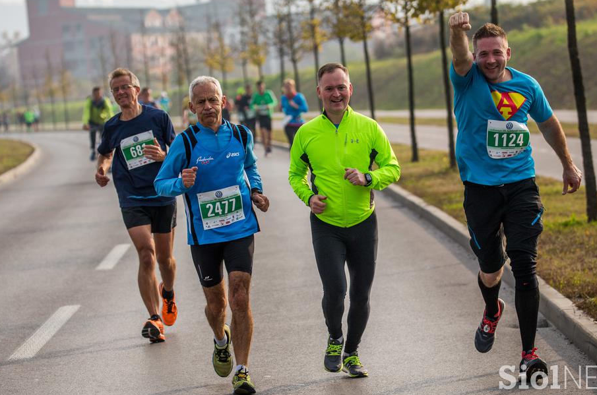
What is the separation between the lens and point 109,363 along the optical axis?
6305 millimetres

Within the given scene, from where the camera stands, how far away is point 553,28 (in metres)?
55.8

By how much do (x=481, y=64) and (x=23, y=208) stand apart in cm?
1360

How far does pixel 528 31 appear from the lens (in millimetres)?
57672

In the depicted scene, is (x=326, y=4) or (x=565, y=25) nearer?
(x=326, y=4)

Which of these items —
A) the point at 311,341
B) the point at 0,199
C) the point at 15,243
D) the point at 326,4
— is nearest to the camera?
the point at 311,341

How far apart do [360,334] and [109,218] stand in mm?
9840

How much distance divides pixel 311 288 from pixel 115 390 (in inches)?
126

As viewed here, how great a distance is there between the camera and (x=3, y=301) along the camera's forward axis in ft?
28.9

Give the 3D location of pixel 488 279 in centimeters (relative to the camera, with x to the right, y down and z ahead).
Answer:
(120, 52, 588)

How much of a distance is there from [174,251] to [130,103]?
4.40 m

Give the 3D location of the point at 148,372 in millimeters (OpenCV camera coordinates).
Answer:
(-966, 1128, 6055)

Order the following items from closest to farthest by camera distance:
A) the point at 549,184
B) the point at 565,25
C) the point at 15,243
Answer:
the point at 15,243 → the point at 549,184 → the point at 565,25

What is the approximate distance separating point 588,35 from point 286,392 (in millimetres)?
46346

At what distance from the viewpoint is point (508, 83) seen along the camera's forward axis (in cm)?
565

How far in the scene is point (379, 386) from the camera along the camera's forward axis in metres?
5.48

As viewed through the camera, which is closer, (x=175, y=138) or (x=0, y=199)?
(x=175, y=138)

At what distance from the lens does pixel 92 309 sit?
815cm

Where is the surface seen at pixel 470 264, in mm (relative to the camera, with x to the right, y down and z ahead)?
(1722, 676, 9373)

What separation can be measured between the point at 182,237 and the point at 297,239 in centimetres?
185

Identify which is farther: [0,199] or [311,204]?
[0,199]

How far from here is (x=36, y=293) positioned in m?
9.11

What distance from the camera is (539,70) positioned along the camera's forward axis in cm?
4857
